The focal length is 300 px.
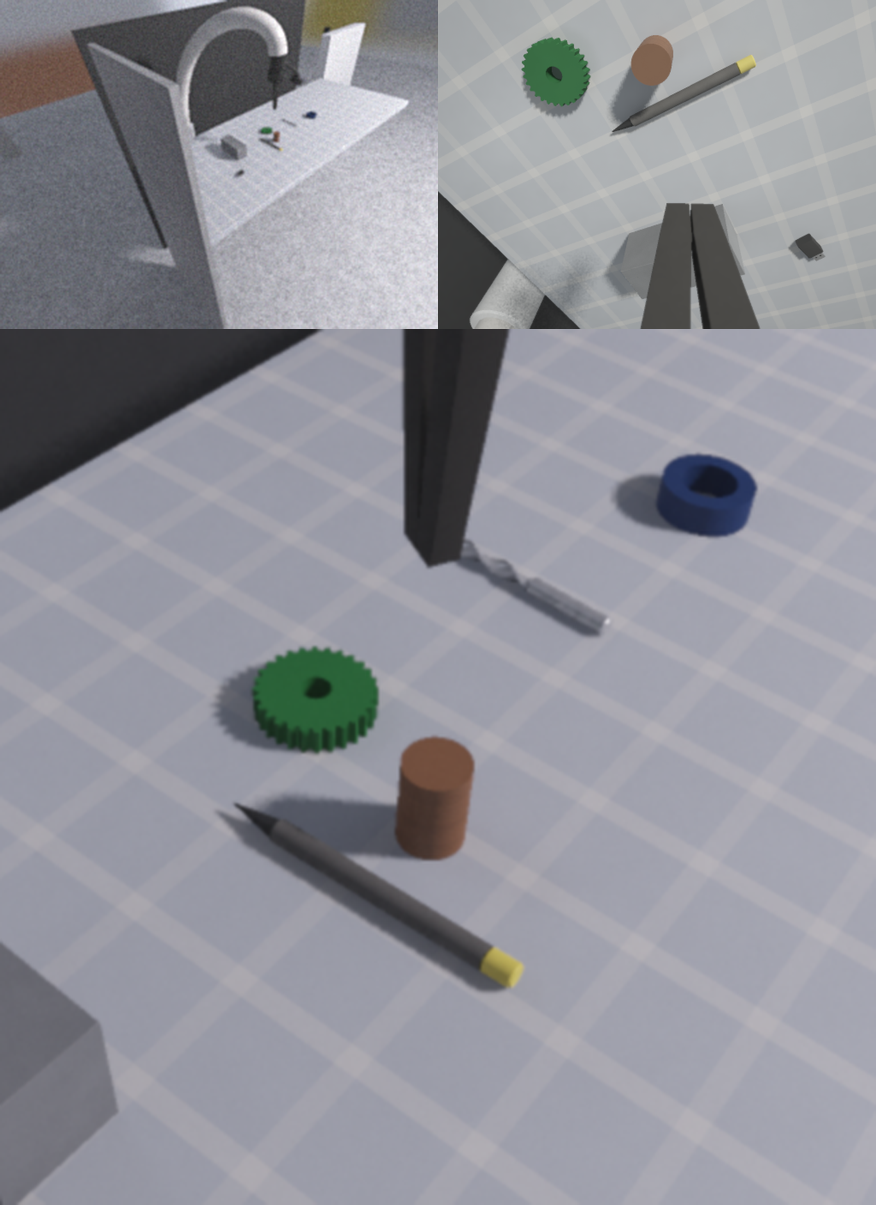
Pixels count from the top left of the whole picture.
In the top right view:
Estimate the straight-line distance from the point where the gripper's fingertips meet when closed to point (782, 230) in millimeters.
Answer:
275

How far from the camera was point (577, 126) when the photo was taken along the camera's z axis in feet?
0.992

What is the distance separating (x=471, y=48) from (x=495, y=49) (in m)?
0.022

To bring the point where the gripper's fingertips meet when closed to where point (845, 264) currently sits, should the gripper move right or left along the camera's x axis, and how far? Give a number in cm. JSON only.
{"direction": "right", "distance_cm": 22.0}

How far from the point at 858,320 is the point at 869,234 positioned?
0.165 m

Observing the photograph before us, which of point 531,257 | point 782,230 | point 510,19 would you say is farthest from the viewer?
point 531,257

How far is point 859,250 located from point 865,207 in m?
0.067

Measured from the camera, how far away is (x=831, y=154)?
296mm

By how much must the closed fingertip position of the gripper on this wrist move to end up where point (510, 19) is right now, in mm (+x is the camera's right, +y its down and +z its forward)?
(-138, -144, 138)

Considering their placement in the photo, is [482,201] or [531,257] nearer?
[482,201]

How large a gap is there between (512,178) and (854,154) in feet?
1.194

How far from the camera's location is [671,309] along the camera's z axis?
7.7 centimetres

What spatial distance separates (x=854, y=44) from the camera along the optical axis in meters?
0.245

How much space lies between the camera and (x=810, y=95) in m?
0.269

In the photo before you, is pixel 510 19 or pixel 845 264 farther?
pixel 845 264

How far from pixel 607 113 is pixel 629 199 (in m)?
0.105

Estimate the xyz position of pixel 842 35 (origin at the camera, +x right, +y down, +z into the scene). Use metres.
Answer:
(0.150, -0.104, 0.242)

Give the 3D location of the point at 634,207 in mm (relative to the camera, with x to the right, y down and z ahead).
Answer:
(-26, 49, 350)

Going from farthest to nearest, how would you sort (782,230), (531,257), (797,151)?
(531,257) > (782,230) > (797,151)

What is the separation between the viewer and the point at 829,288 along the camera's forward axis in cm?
39.4

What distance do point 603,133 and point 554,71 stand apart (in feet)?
0.241

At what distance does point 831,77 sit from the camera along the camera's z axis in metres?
0.259

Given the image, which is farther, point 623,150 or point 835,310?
point 835,310

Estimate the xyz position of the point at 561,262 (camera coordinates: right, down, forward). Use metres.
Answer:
(-0.130, 0.134, 0.409)

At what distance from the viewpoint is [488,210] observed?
37.0 centimetres

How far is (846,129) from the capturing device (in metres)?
0.282

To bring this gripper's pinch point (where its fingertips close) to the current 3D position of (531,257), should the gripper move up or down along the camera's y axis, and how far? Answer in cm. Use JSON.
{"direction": "down", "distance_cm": 10.7}
